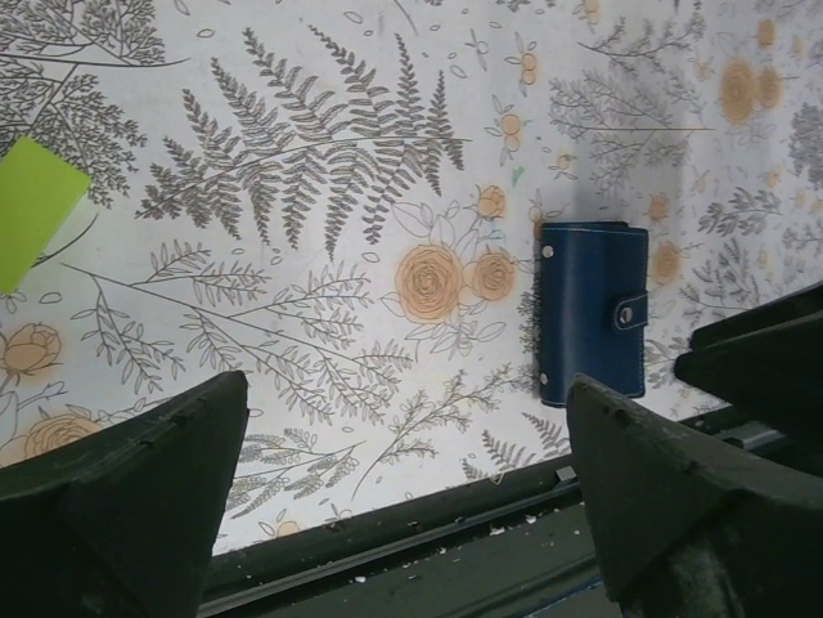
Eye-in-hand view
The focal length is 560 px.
the flat lime-green block located at (12, 211) lateral side:
left
